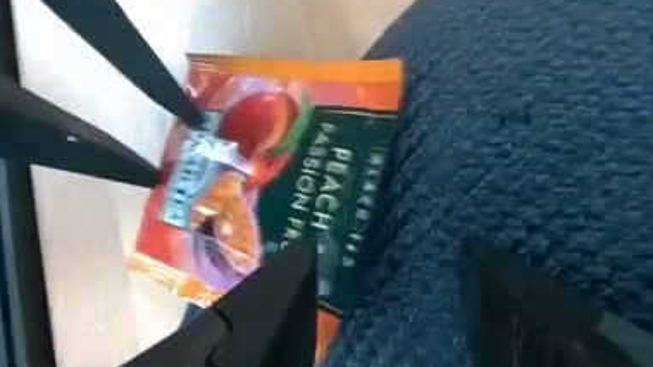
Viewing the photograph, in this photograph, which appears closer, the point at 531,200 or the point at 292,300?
the point at 292,300

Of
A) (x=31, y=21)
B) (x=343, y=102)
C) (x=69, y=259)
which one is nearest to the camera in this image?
(x=343, y=102)

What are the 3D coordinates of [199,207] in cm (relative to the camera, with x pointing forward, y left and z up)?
(14.7, 3.3, -0.6)

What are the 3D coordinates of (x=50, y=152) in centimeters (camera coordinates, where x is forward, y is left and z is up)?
(13.7, 6.7, 0.8)

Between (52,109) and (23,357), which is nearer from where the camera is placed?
(52,109)

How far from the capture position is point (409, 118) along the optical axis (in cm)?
12.1

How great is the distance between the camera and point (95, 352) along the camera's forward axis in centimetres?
18.0

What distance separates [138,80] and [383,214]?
0.229 feet

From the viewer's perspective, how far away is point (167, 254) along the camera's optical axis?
15.4 centimetres

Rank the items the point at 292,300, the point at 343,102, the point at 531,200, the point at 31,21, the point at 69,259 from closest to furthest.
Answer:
the point at 292,300
the point at 531,200
the point at 343,102
the point at 69,259
the point at 31,21

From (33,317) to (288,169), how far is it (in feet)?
0.419

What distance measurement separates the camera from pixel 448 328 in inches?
4.39

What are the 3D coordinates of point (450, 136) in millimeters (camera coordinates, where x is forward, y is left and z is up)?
(116, -26, 10)

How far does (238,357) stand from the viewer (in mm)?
63

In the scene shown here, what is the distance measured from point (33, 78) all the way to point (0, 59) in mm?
26

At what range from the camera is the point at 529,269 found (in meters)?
0.088

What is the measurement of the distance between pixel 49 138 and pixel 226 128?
4.2 cm

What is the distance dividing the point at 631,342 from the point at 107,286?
0.156 m

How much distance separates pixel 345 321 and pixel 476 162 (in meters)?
0.045

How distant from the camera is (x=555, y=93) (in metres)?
0.105

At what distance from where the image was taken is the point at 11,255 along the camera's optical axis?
210mm

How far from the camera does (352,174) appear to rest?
0.124m

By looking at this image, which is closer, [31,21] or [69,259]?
[69,259]
